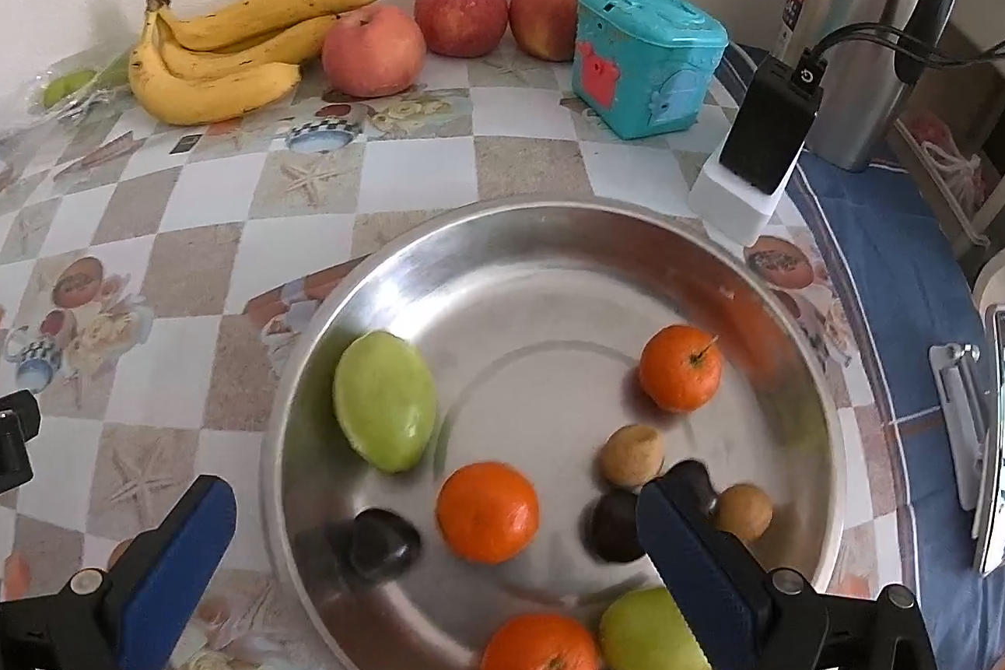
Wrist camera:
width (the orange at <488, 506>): 34 mm.
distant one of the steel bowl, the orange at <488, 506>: The steel bowl.
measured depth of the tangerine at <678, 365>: 171 mm.
